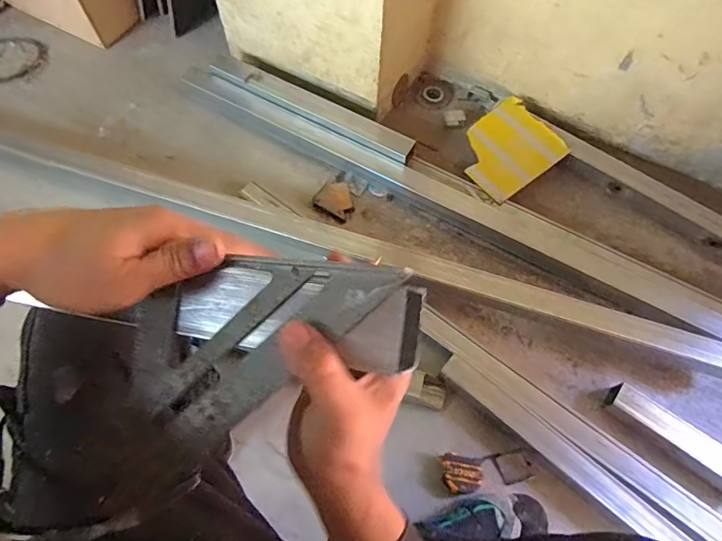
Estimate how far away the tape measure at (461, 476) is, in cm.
82.5
